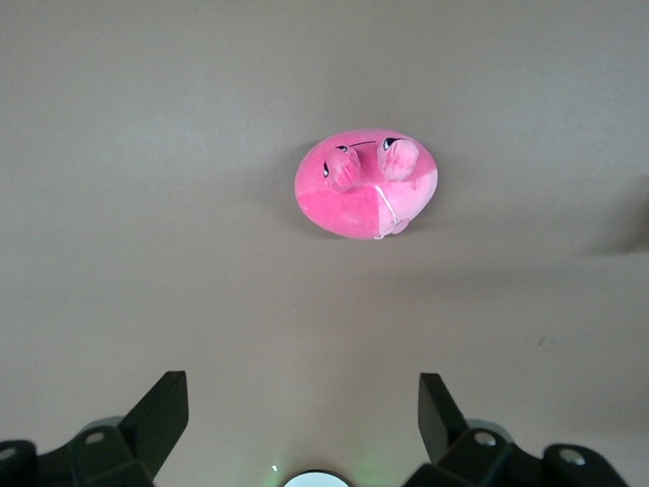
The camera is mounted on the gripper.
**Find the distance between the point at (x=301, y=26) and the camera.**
About 0.574m.

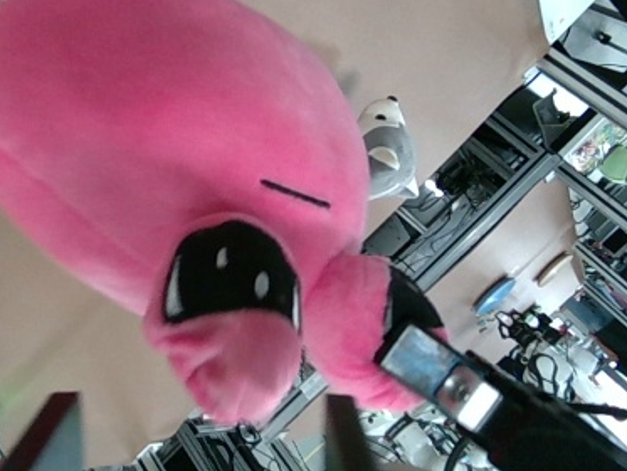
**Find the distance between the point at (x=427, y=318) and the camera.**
About 0.402m.

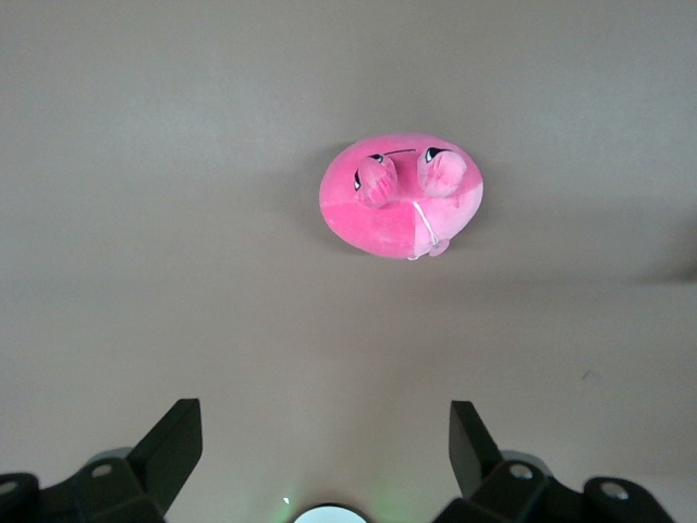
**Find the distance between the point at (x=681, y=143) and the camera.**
About 0.552m.

